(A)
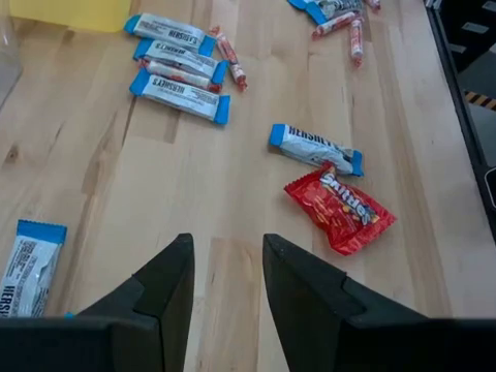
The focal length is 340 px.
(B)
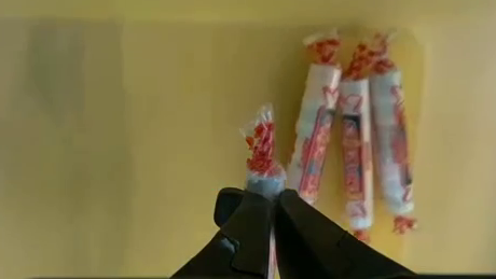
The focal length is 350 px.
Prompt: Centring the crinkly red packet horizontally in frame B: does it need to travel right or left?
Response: left

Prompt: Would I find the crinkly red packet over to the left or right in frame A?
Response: right

